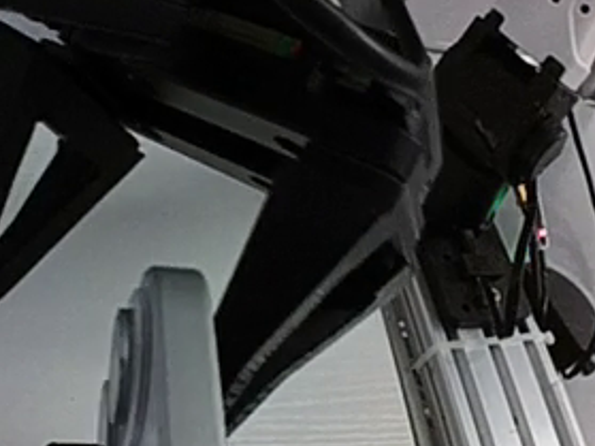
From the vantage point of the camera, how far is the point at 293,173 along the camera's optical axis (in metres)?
0.144

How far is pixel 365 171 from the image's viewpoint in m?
0.141

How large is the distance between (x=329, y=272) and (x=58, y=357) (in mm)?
278

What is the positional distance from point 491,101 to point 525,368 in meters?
0.172

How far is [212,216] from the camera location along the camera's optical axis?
47.5 cm

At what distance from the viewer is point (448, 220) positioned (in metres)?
0.493

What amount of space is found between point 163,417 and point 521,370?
41.1cm

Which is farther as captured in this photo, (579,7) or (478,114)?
(478,114)

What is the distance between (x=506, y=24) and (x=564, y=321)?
0.693 feet

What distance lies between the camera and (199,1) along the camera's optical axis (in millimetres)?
157

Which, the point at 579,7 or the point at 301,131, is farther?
the point at 579,7

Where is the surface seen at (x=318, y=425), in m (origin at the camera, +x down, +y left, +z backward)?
(0.114, -0.014, -0.401)

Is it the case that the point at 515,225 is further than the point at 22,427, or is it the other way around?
the point at 515,225

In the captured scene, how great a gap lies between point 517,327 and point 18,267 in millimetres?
367

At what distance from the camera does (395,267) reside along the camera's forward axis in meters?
0.169

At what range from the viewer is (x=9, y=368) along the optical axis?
0.361 m

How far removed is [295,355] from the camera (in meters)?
0.175

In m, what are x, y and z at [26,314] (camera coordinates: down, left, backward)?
(0.053, 0.150, -0.386)

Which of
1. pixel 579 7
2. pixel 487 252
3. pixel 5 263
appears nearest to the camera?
pixel 5 263

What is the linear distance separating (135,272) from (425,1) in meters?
0.359

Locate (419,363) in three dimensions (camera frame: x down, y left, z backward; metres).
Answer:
(0.087, -0.077, -0.445)

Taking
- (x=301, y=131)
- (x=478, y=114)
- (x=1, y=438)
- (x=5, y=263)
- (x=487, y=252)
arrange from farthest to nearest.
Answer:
(x=487, y=252) → (x=478, y=114) → (x=1, y=438) → (x=5, y=263) → (x=301, y=131)

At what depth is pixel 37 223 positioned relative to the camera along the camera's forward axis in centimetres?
19.8
